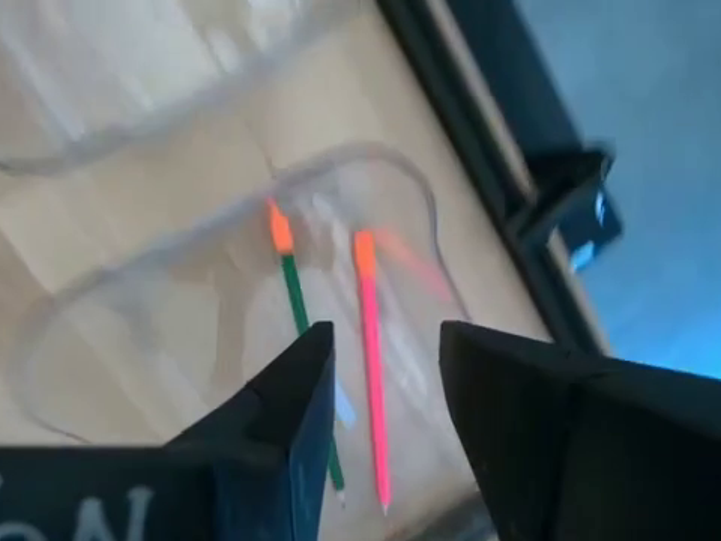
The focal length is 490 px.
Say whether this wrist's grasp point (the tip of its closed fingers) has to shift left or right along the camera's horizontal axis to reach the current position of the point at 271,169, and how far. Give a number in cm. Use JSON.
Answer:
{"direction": "left", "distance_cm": 5.6}

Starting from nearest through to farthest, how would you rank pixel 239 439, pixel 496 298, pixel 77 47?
pixel 239 439
pixel 77 47
pixel 496 298

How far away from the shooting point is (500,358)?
0.079 metres

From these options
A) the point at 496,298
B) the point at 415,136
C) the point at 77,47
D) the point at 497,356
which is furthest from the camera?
the point at 496,298

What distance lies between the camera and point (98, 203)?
0.256m

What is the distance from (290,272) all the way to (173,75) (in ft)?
0.415

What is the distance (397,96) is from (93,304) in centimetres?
21.1

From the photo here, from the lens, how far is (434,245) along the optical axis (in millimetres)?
308

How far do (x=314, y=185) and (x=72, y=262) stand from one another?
0.141 m

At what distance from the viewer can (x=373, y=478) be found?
318 millimetres

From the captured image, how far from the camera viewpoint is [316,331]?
0.347 feet

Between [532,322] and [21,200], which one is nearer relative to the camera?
[21,200]

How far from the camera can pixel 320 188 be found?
0.938 ft

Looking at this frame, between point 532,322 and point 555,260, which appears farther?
point 532,322

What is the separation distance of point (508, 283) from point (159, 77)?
244 millimetres

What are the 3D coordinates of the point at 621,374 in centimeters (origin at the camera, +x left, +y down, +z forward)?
(-3.4, 1.4, 6.5)

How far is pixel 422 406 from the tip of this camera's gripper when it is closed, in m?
0.225

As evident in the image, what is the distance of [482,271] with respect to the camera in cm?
31.9

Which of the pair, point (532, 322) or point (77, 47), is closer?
point (77, 47)

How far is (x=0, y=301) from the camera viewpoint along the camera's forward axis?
249 mm

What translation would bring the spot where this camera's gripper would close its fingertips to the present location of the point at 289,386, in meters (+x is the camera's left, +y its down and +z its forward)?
(0.016, 0.000, -0.034)

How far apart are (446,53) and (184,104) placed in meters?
0.152

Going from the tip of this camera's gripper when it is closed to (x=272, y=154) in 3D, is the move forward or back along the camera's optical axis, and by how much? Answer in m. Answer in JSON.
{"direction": "forward", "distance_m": 0.167}

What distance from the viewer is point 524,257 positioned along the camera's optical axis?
305mm

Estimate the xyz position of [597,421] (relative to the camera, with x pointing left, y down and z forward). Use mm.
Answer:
(-28, 18, 58)

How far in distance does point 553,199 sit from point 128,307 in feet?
0.835

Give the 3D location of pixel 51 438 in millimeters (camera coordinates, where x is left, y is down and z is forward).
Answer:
(175, 95, 264)
